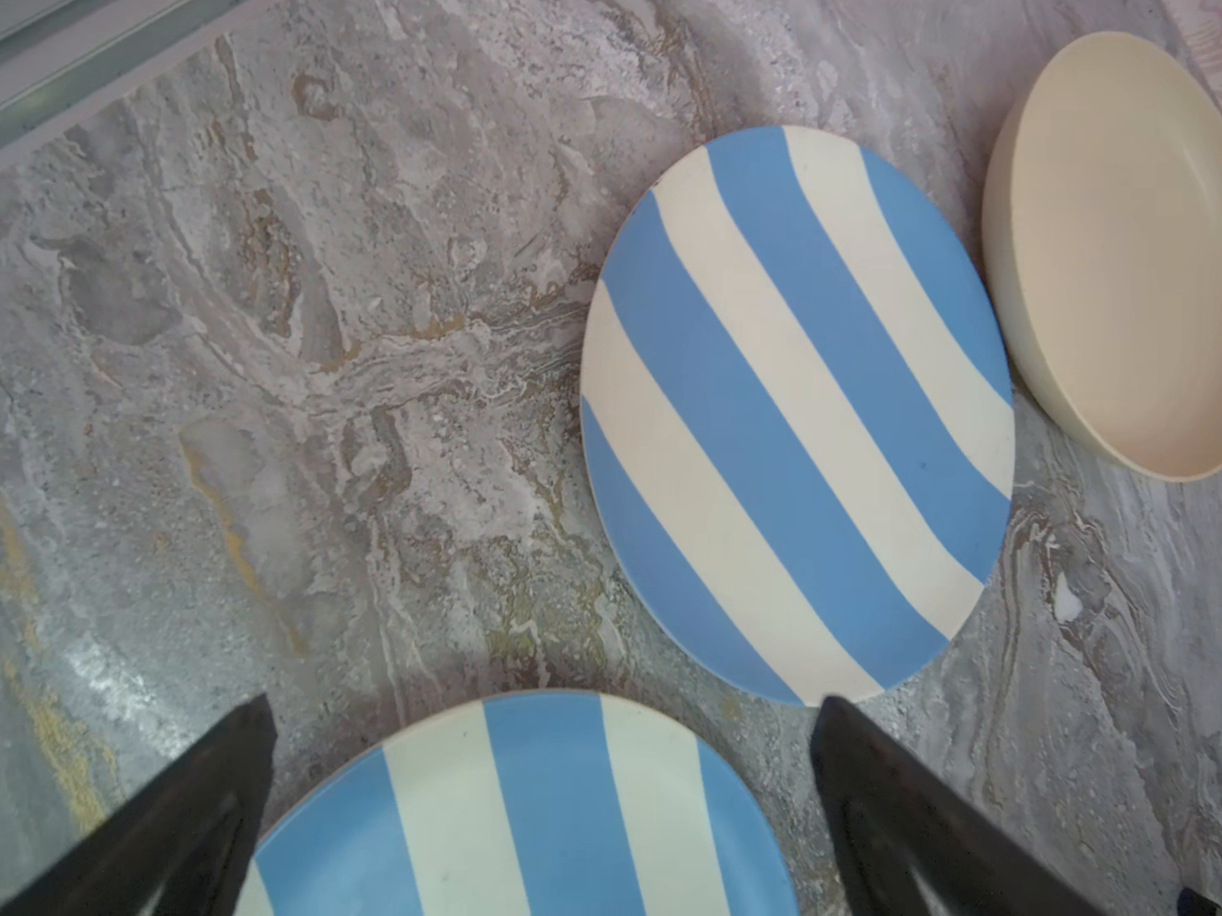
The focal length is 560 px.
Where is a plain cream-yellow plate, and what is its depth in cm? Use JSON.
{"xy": [1124, 222], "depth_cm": 29.2}
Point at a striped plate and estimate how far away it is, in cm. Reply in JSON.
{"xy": [799, 384], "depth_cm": 21.6}
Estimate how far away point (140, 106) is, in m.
0.157
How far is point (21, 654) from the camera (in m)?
0.138
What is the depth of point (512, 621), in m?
0.179
